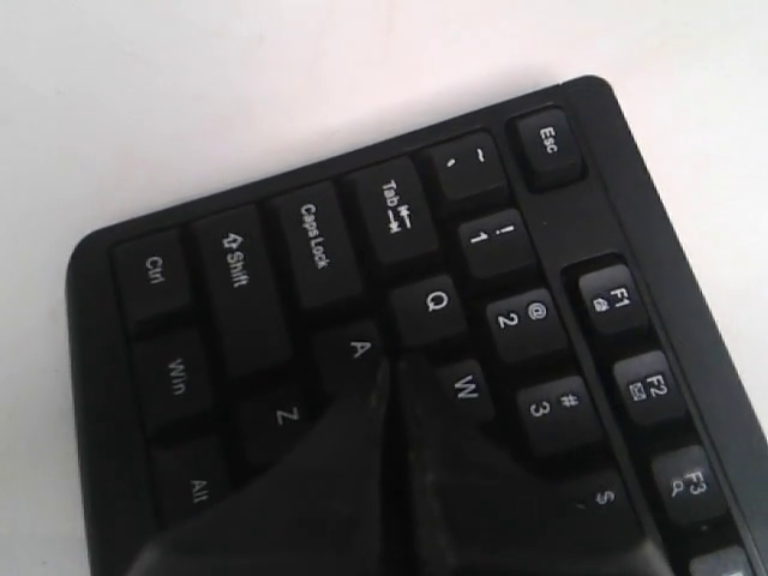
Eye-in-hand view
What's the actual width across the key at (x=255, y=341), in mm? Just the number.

15

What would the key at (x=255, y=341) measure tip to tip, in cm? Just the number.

3.7

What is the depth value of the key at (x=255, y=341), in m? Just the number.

0.130

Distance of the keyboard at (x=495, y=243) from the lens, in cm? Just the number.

13.1

